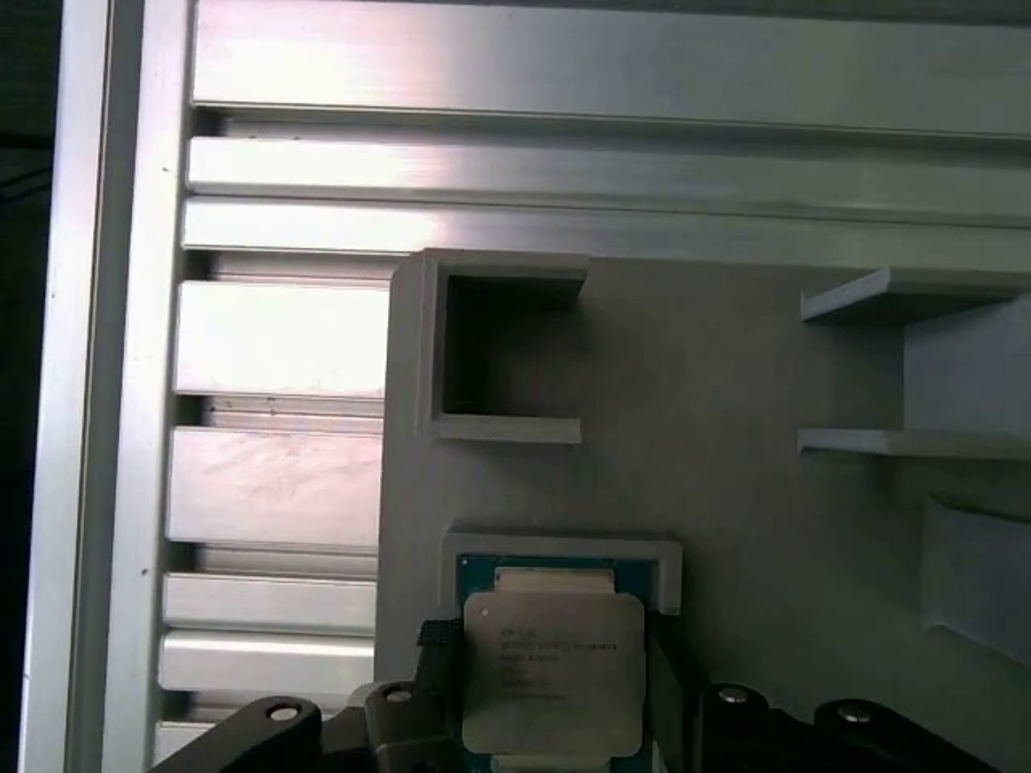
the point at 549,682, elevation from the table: 2.4 centimetres
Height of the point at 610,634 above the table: 2.3 centimetres
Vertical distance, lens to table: 17.3 centimetres
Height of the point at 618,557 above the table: 1.8 centimetres
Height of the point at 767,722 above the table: 6.6 centimetres
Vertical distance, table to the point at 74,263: 0.0 centimetres
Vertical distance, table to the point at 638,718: 2.4 centimetres
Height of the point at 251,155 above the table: 0.0 centimetres
